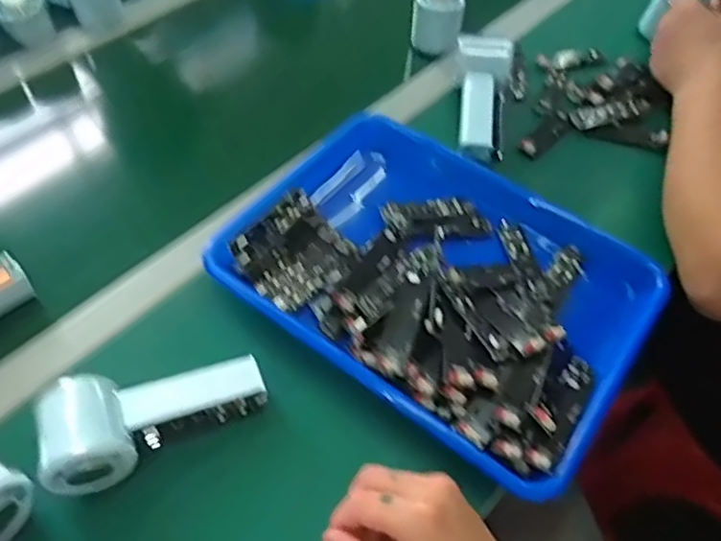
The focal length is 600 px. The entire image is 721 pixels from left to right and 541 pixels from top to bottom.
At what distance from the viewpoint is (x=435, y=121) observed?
69.1 cm

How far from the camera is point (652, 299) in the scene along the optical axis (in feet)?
1.60

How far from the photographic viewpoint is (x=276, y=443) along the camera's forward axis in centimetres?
44.1

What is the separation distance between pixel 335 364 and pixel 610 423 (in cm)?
65.5

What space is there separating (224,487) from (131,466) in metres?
0.07

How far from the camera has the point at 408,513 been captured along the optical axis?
13.71 inches

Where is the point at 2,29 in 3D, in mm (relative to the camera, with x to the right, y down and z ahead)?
(-392, -264, 660)

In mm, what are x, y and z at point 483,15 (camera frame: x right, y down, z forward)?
(197, -407, 964)

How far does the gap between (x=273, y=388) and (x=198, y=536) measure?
11.1 cm

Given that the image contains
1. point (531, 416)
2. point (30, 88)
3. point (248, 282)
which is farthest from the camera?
point (30, 88)

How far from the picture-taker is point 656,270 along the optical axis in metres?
0.51

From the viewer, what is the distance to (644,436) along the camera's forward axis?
0.91 m

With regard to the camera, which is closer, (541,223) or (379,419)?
(379,419)

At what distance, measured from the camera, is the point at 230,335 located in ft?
1.56

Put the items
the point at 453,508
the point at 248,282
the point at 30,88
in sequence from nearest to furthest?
1. the point at 453,508
2. the point at 248,282
3. the point at 30,88

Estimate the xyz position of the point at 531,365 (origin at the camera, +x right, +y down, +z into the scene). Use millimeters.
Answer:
(128, 72, 452)

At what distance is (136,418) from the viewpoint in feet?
1.35

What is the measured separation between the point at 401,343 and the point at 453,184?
0.641ft

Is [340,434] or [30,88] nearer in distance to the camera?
[340,434]

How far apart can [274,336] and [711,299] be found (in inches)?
13.88

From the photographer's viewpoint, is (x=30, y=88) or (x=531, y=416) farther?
(x=30, y=88)

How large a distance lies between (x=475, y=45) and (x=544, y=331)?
32.1cm

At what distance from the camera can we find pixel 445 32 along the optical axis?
70.3 centimetres
